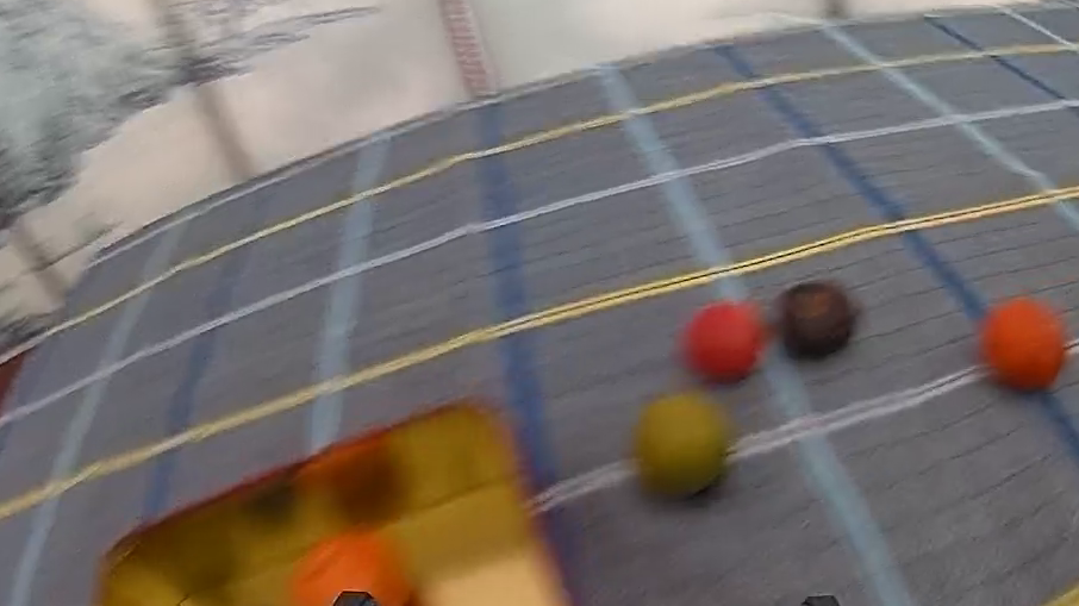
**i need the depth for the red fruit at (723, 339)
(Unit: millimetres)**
About 290 mm.

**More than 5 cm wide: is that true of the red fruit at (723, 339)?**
Nope.

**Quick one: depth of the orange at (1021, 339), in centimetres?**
About 25 cm.

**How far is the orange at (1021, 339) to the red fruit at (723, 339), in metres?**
About 0.12 m.

